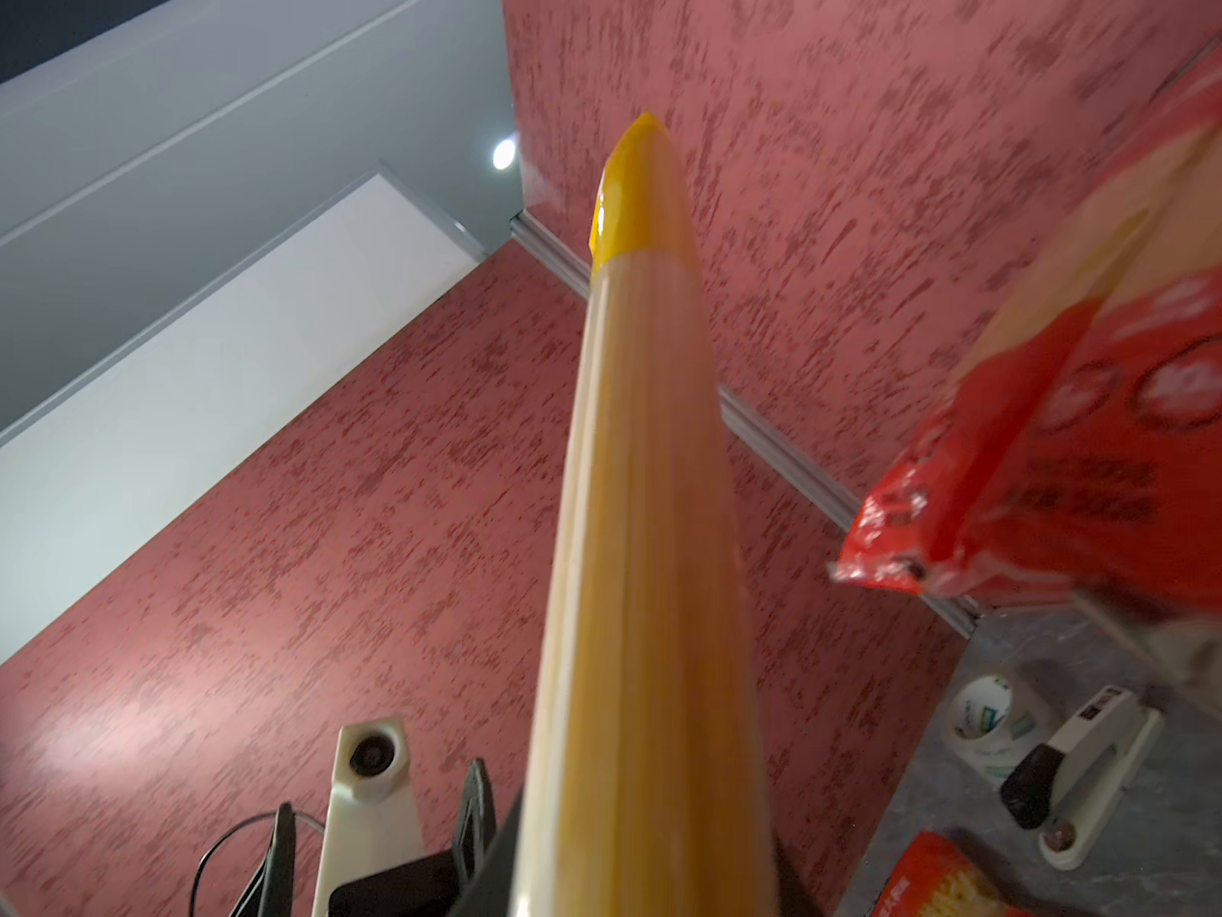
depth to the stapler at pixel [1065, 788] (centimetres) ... 43.7
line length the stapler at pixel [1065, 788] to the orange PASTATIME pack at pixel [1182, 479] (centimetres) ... 51.4
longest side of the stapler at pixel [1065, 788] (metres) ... 0.136
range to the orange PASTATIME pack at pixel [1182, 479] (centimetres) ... 9.3
